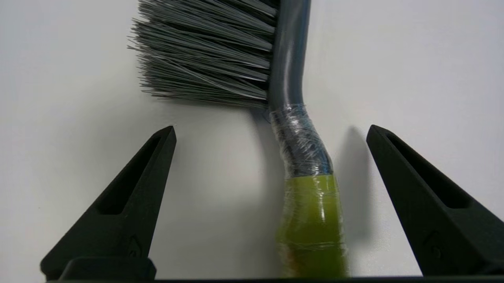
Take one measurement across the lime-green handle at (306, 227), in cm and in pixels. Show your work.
True size: about 2.5 cm
Endpoints: (278, 230), (341, 224)
Size in pixels = sqrt((341 - 278)^2 + (230 - 224)^2) = 63 px
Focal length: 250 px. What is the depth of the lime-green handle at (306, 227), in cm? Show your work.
Distance from the camera = focal length * true size / size in pixels = 250 * 2.5 / 63 = 9.9 cm
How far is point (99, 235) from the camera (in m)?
0.07
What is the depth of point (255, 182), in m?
0.13
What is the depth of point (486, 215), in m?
0.07
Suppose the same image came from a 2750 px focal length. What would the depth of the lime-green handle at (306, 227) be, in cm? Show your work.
Distance from the camera = focal length * true size / size in pixels = 2750 * 2.5 / 63 = 109.1 cm
